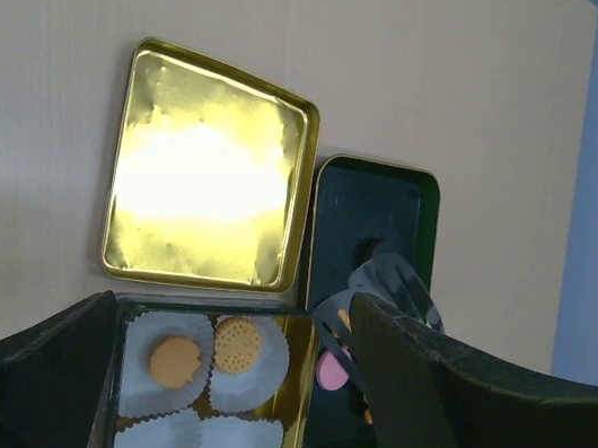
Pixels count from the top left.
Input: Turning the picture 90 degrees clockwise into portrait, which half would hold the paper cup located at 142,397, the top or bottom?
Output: top
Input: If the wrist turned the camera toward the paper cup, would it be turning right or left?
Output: left
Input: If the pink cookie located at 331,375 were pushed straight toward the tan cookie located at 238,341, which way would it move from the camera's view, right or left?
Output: left
